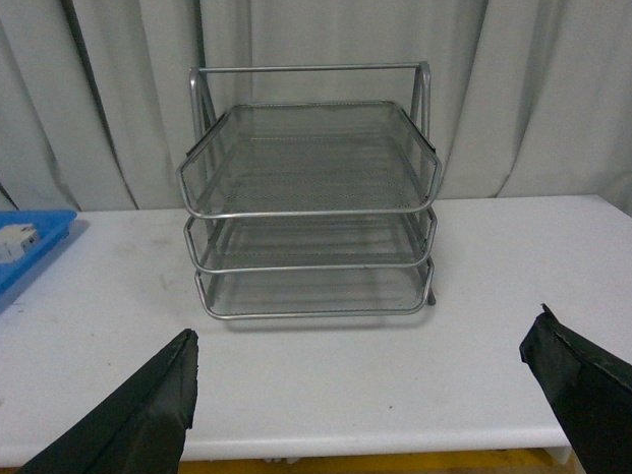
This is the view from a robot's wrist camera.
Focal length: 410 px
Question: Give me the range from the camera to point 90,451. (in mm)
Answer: 63

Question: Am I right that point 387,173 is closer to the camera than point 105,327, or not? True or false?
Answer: false

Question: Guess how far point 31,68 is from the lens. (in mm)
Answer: 583

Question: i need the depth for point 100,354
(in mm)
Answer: 454

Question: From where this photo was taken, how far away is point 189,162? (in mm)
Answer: 411

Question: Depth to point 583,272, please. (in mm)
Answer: 566

